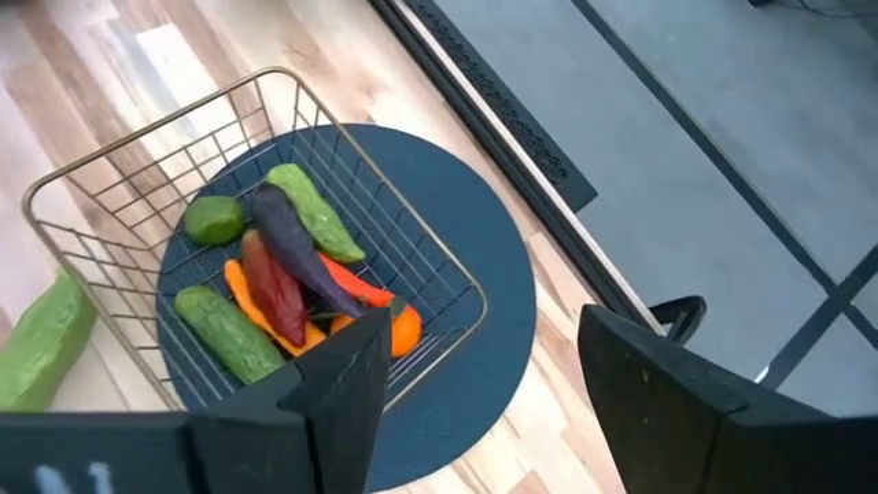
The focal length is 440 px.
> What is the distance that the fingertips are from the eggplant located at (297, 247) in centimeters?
That's about 31.9 centimeters.
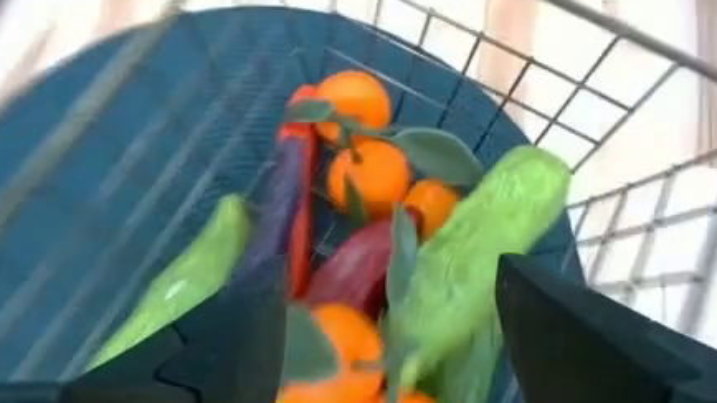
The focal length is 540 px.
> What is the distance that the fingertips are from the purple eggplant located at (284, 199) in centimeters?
That's about 15.0 centimeters.
